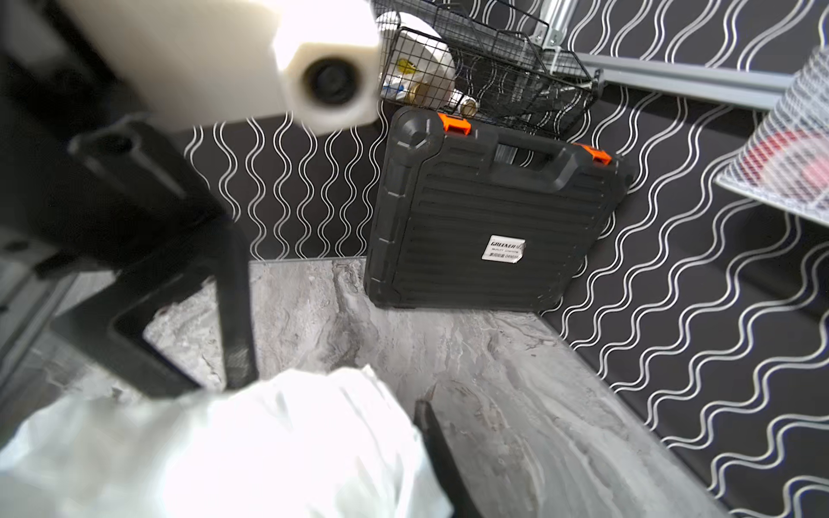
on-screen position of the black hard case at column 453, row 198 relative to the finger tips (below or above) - Above
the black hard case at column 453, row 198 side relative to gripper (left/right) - Right
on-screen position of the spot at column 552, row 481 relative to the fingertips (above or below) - Below
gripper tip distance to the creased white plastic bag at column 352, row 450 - 1.1in
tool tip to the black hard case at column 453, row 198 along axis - 12.3in
